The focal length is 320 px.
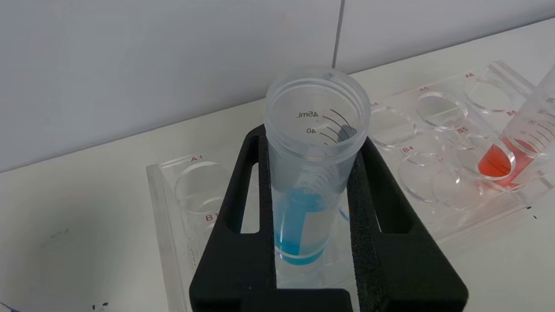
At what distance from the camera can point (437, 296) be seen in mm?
63

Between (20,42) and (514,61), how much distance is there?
0.449 meters

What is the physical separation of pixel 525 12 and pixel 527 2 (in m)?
0.017

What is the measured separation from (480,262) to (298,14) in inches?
8.88

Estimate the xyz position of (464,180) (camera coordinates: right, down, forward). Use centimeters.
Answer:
(12.4, 1.6, 21.0)

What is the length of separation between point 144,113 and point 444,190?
242 mm

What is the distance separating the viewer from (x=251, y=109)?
296 mm

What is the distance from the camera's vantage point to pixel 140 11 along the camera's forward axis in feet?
0.671

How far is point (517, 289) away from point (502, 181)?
73 millimetres

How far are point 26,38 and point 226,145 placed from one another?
152 mm

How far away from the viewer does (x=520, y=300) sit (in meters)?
0.201

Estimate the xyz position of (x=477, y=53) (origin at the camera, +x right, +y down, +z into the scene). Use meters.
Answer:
(0.227, -0.116, 0.353)

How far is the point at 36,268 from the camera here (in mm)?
221

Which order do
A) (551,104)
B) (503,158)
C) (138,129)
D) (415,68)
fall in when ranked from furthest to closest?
(415,68), (138,129), (503,158), (551,104)

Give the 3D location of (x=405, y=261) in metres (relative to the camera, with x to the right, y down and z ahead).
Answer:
(0.028, 0.023, 0.070)

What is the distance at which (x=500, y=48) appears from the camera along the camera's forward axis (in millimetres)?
358

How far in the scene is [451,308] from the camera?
0.064 meters

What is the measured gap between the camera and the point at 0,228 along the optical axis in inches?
9.32

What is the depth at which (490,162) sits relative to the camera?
0.640 ft

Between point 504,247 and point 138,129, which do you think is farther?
point 138,129

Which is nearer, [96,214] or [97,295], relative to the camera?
[97,295]

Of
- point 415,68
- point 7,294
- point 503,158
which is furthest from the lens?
point 415,68

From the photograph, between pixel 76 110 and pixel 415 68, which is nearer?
pixel 76 110
